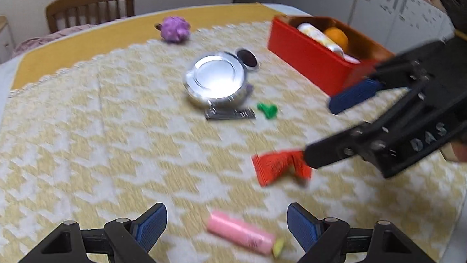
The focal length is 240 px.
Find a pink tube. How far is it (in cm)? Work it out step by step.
Location: (241, 233)
Opposite edges: (239, 246), (249, 223)
Span in pixels = sqrt((249 - 239)^2 + (246 - 223)^2) = 25 px
True span ≈ 1.9 cm
Distance = focal length * true span / span in pixels = 240 * 1.9 / 25 = 18.2 cm
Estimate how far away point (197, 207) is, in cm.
19.7
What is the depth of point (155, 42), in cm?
40.0
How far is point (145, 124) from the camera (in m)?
0.257
